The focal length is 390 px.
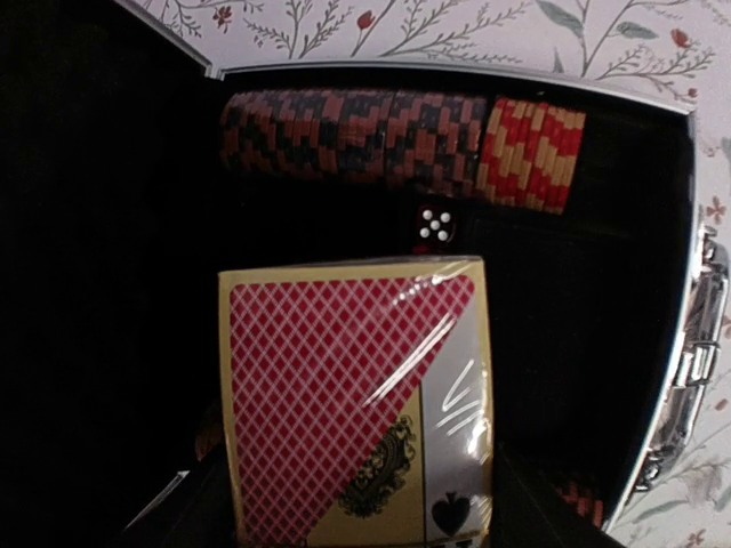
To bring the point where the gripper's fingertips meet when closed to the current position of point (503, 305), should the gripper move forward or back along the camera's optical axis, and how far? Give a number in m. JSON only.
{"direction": "forward", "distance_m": 0.057}

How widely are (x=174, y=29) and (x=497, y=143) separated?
221 millimetres

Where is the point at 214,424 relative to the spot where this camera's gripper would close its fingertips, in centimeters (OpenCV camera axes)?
(-6.7, 1.8, 6.3)

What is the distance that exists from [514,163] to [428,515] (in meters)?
0.10

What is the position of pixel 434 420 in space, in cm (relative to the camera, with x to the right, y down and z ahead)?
(1.6, 3.4, 8.2)

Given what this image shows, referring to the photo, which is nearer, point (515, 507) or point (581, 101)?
point (515, 507)

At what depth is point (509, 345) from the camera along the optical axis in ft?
0.50

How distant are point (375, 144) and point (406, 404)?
0.279 ft

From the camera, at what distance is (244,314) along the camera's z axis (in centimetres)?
8.6

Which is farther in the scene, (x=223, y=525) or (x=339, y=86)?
(x=339, y=86)

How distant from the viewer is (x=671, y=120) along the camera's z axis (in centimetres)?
10.9

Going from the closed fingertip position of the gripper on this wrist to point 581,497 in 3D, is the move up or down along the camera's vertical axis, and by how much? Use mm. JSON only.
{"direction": "down", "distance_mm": 39}

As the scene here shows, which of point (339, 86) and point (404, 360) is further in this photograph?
point (339, 86)

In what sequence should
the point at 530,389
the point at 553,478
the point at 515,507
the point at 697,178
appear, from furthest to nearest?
1. the point at 530,389
2. the point at 553,478
3. the point at 697,178
4. the point at 515,507

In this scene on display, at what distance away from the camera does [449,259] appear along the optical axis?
0.09 metres

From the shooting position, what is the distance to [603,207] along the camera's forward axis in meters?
0.13

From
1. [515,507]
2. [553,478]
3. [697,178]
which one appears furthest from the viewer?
[553,478]

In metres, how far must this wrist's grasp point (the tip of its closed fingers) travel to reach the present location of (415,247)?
0.08

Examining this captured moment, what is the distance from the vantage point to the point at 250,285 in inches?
3.45

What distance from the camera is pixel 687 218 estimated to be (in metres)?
0.11

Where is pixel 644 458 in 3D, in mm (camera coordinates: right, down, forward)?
(113, 76, 115)

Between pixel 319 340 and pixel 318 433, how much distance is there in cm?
2.1

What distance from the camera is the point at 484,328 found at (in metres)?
0.09

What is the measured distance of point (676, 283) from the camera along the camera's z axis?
0.357 feet

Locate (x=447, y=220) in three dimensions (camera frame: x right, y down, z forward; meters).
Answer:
(0.032, -0.018, 0.143)

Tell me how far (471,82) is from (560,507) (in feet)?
0.45

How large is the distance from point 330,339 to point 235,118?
10.2cm
